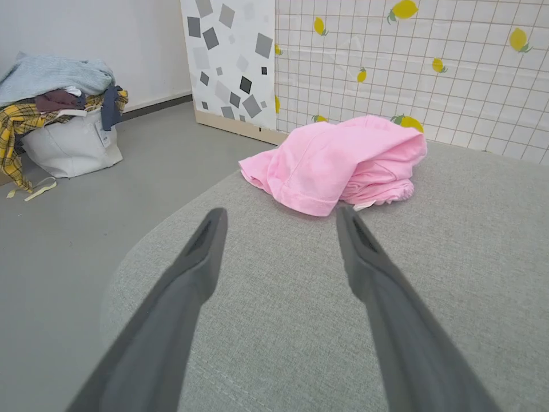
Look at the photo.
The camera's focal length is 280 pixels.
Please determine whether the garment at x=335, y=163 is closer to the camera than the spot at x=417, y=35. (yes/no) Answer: yes
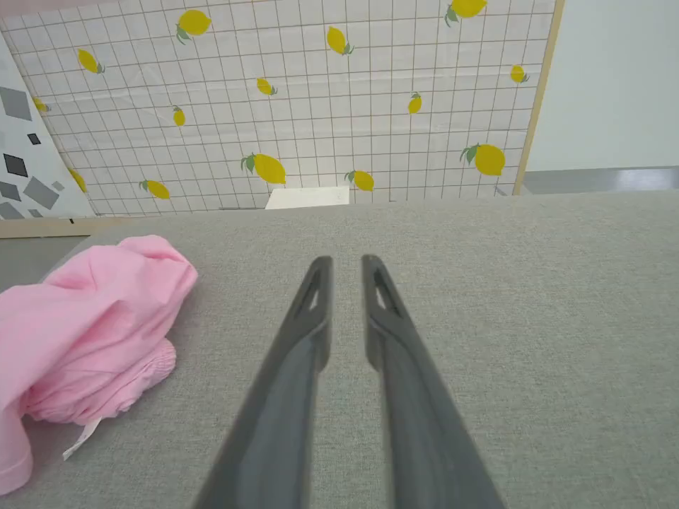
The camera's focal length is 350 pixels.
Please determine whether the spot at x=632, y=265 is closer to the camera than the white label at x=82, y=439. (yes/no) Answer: no
